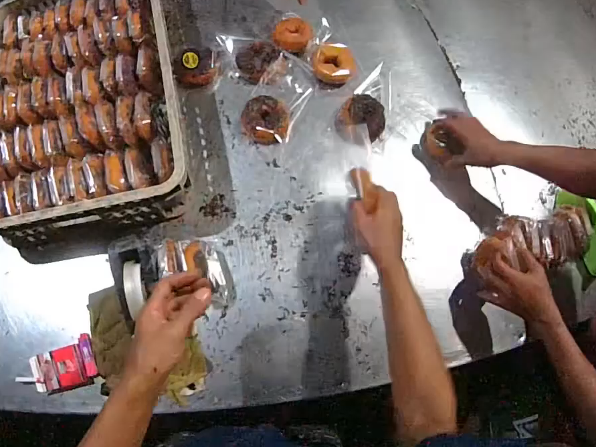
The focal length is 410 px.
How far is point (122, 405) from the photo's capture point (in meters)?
0.37

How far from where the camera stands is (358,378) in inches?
26.20

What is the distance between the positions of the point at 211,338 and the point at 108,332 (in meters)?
0.18

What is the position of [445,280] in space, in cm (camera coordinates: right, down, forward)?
(27.6, 10.1, 72.0)

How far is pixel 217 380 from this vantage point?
632mm

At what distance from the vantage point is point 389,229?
0.59 meters

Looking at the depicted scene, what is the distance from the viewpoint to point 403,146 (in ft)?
2.58

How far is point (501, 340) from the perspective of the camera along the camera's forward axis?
70.4cm

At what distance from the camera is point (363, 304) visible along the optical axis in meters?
0.70

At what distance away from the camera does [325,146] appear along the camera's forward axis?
769mm

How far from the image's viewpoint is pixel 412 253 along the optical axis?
732 mm

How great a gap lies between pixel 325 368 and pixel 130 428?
36.0 centimetres

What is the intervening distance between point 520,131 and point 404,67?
303 mm

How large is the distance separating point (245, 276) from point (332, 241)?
0.16 meters

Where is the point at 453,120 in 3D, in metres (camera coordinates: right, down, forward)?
(0.306, -0.187, 0.727)

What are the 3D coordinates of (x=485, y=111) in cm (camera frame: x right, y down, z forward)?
(43.5, -23.7, 83.3)
